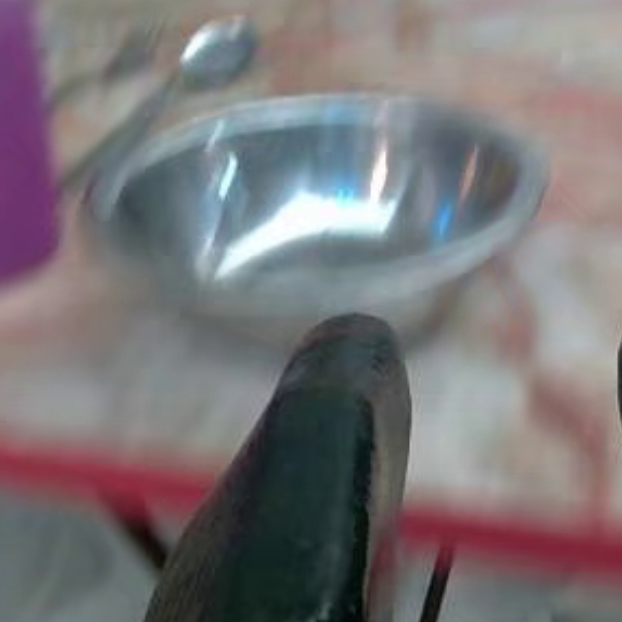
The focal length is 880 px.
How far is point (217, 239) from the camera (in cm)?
26.8
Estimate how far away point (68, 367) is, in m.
0.242
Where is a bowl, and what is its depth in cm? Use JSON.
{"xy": [308, 204], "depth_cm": 28.2}
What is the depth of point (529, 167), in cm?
24.4
